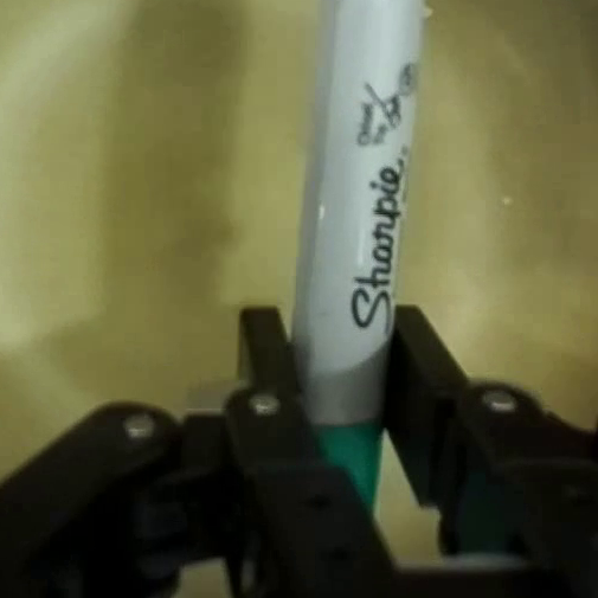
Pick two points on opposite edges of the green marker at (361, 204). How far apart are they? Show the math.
True size ≈ 1.7 cm
Edge pixels: (304, 199), (405, 209)
Size in the image = √((405 − 304)² + (209 − 199)²) = 101 px
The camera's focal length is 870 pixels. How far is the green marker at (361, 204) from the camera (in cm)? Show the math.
Distance from the camera = focal length × true size / size in the image = 870 × 1.7 / 101 = 14.6 cm
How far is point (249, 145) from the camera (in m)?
0.178
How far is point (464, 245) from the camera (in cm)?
18.7
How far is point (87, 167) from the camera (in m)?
0.176
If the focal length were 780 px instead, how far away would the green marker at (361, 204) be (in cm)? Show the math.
Distance from the camera = focal length × true size / size in the image = 780 × 1.7 / 101 = 13.1 cm
